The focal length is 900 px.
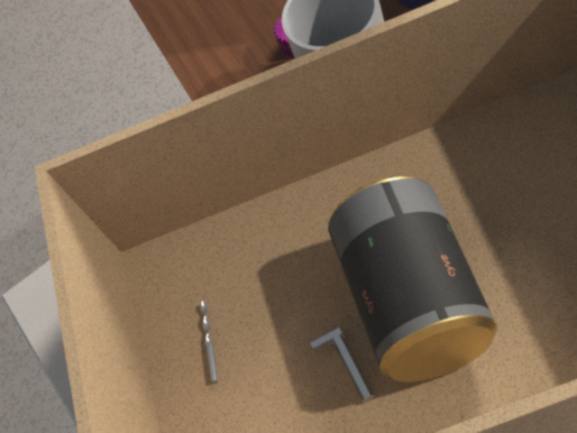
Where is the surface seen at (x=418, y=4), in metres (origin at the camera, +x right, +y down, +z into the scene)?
(0.103, -0.167, 0.710)

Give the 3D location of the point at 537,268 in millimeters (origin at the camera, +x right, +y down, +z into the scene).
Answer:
(162, 34, 584)

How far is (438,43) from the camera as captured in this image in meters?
0.584

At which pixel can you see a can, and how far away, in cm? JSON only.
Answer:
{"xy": [410, 280], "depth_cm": 52.1}

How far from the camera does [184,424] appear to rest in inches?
23.41

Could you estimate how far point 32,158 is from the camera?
1962 mm

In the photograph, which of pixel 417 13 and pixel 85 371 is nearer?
pixel 85 371

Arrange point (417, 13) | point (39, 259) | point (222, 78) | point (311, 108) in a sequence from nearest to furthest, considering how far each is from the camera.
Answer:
point (417, 13) < point (311, 108) < point (222, 78) < point (39, 259)

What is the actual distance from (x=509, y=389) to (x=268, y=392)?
154mm

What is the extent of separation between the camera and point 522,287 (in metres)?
0.580

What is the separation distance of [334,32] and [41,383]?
120.0 centimetres

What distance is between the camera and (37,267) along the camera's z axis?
1.816 m

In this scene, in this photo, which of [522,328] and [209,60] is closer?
[522,328]

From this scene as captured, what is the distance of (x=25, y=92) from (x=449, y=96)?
161.4 centimetres

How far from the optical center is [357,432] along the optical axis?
0.562m

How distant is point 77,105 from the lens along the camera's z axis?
2.003 meters

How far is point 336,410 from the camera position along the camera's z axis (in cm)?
57.2

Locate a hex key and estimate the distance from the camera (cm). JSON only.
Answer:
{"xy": [346, 360], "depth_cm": 57.9}

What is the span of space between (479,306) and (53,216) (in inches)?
10.36
